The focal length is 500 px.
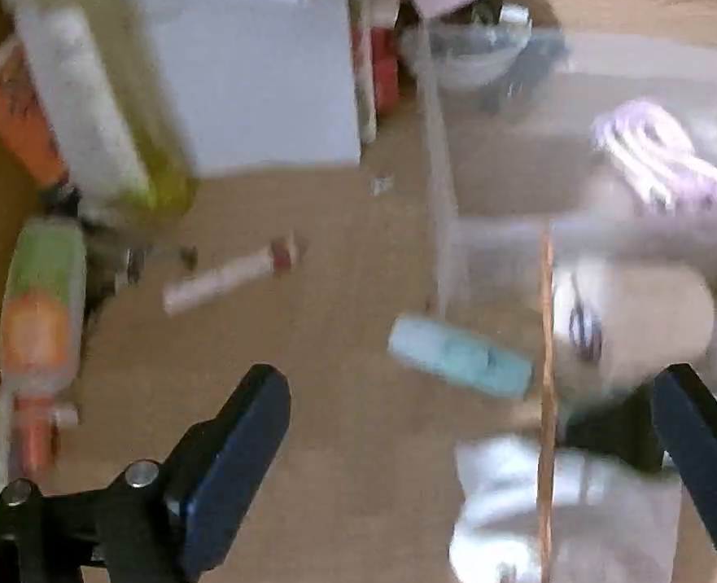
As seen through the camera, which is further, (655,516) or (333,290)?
(333,290)

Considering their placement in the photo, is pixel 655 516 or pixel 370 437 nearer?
pixel 655 516

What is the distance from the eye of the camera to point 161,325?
273mm

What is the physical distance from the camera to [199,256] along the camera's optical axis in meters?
0.298

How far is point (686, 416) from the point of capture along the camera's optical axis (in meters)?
0.080

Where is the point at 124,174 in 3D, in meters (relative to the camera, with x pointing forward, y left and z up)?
(0.282, 0.149, 0.067)

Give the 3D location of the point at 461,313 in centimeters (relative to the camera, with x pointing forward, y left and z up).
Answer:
(27.7, -5.7, -1.2)

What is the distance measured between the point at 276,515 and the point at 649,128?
0.324 metres

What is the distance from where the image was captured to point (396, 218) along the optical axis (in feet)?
1.045

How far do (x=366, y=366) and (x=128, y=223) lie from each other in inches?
7.19

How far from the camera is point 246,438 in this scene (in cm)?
9.1

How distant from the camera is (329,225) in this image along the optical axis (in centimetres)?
31.3

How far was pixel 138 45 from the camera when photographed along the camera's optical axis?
236 millimetres

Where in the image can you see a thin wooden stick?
(547, 409)

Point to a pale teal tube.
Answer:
(460, 357)

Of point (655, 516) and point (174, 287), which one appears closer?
point (655, 516)

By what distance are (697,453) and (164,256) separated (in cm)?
29.2

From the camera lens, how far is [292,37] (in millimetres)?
244

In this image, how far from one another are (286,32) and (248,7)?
0.085 ft

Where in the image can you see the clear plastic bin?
(456, 198)
